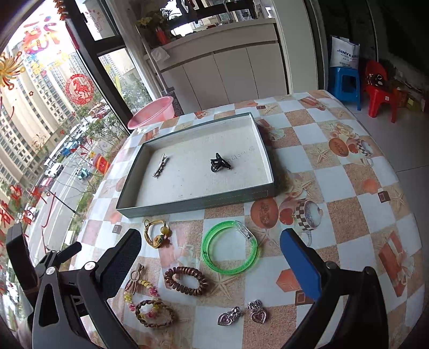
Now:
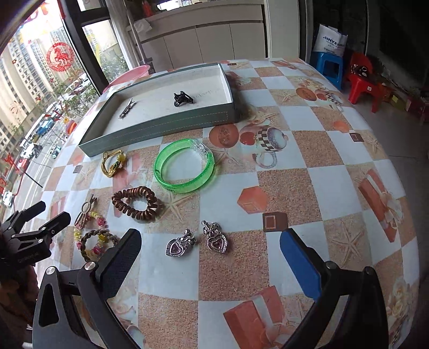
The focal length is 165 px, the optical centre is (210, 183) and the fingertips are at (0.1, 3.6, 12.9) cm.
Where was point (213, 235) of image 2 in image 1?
[256, 310]
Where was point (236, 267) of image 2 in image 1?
[271, 331]
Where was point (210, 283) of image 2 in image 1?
[251, 341]
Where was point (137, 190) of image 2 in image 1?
[188, 270]
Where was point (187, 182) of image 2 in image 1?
[234, 268]
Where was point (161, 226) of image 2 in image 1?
[211, 301]
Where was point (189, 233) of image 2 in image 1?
[236, 310]
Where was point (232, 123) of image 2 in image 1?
[271, 197]
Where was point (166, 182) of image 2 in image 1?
[214, 265]
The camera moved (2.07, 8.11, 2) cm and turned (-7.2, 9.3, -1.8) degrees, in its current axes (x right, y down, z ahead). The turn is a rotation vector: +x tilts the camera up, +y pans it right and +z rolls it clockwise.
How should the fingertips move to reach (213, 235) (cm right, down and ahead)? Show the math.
In image 1: (256, 310)
Lens distortion: too large to triangulate
Estimated depth ≈ 14.7 cm
Right of the camera ≈ 0.3 cm
Down from the camera ≈ 4.8 cm
From the fingertips = (right, down, depth) − fingertips = (0.3, 4.8, 14.7) − (0.1, 3.6, 12.9) = (0.2, 1.2, 1.8) cm
Between the fingers? maybe
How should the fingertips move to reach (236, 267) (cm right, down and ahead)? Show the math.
In image 1: (271, 331)
Lens distortion: too large to triangulate
Estimated depth ≈ 13.3 cm
Right of the camera ≈ 2.4 cm
Down from the camera ≈ 7.5 cm
From the fingertips = (right, down, depth) − fingertips = (2.4, 7.5, 13.3) − (0.1, 3.6, 12.9) = (2.3, 3.9, 0.4) cm
Between the fingers? no
